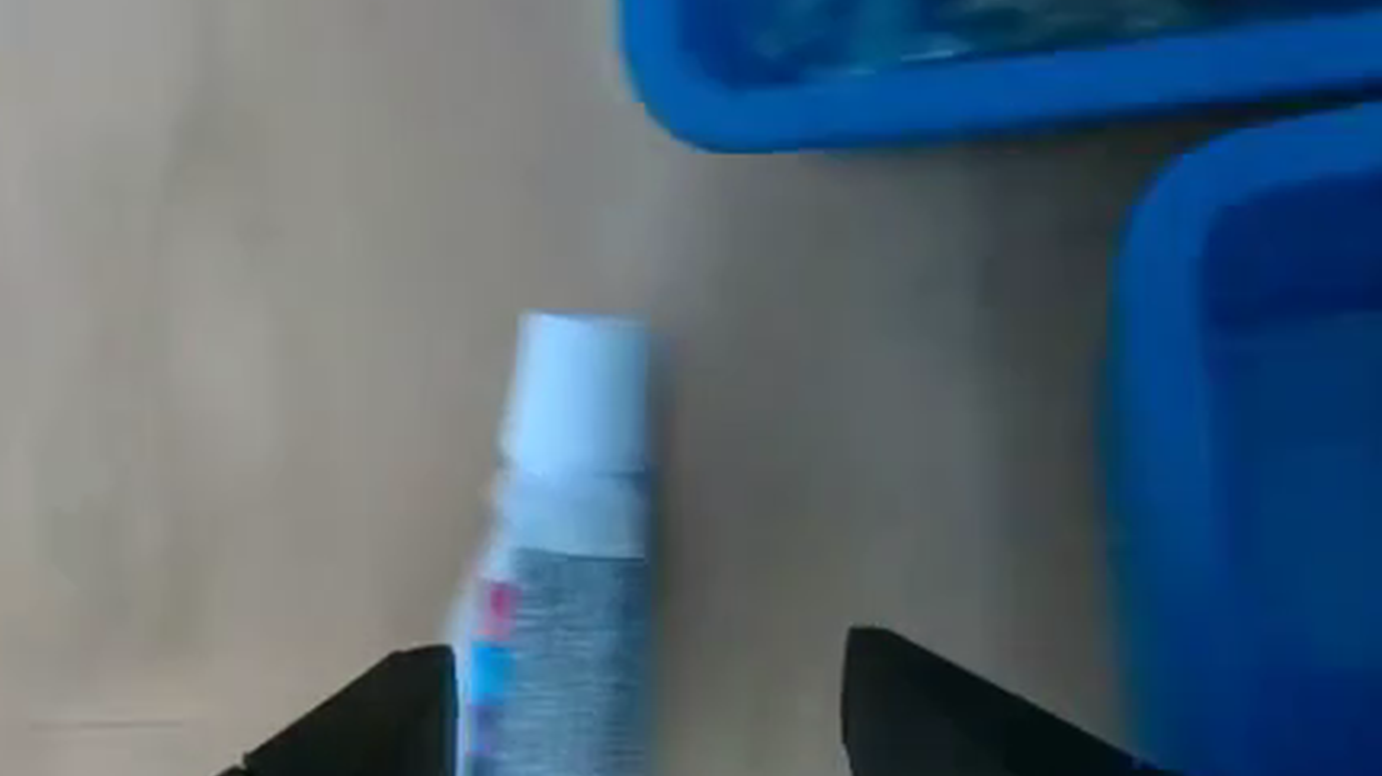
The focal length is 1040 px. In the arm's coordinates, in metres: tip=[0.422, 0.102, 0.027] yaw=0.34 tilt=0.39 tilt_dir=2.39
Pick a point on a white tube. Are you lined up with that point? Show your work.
White tube: pixel (549, 668)
Where the gripper would land: (667, 628)
Offset right in the picture ≈ -0.014 m
Offset up in the picture ≈ -0.004 m
Picture right, in the arm's axes = (cos(yaw), sin(yaw)) = (cos(0.34), sin(0.34)) = (0.943, 0.333)
Picture up, in the arm's axes = (-sin(yaw), cos(yaw)) = (-0.333, 0.943)
Move = offset right × picture right + offset up × picture up = -0.014 × (0.943, 0.333) + (-0.004) × (-0.333, 0.943) = (-0.012, -0.008) m
Goal = tip + move = (0.422, 0.102) + (-0.012, -0.008) = (0.410, 0.094) m
Distance to move = √((-0.012)² + (-0.008)²) = 0.014 m
Lined up (within 0.02 m)? 0.014 < 0.02, so yes
